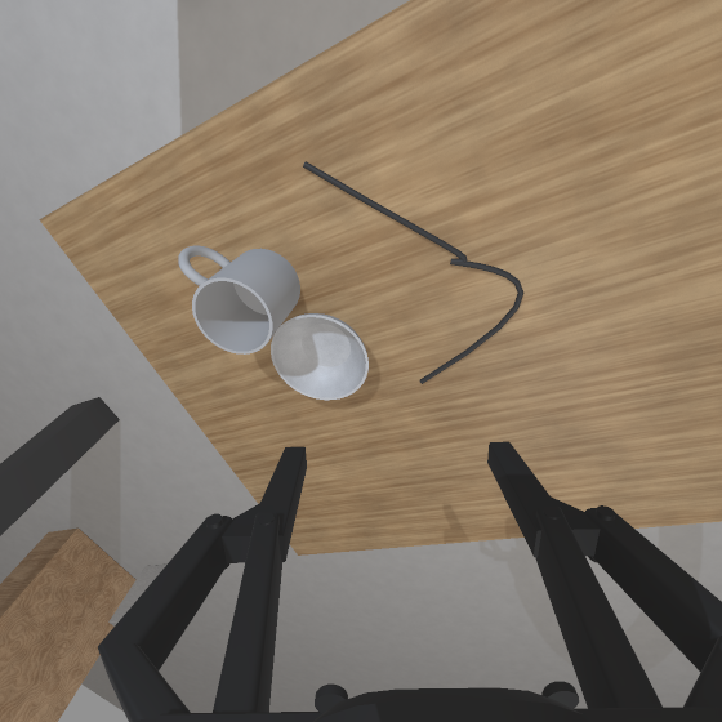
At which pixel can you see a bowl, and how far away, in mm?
(320,356), 476 mm

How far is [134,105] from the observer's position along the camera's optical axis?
0.976m

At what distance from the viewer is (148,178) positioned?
402 millimetres

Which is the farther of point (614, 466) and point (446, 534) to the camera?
point (446, 534)

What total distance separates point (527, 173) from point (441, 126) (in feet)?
0.270

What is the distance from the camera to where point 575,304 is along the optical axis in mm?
392

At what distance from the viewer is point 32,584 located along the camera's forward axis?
1949 millimetres

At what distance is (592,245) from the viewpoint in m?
0.360

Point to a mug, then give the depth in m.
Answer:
[236,306], 0.442 m

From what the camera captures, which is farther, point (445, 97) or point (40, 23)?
point (40, 23)

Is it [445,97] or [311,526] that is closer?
[445,97]

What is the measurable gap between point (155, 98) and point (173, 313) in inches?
30.91

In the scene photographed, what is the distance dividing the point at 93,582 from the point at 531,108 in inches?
111.55

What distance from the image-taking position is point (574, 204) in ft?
1.133

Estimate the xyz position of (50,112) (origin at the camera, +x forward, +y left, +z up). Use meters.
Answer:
(1.023, 0.787, 0.630)

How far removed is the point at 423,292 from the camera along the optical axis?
413 millimetres

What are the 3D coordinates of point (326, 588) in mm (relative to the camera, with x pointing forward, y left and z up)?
(2059, 175, -1162)

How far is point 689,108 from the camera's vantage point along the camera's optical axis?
298 millimetres

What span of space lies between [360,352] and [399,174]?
184mm
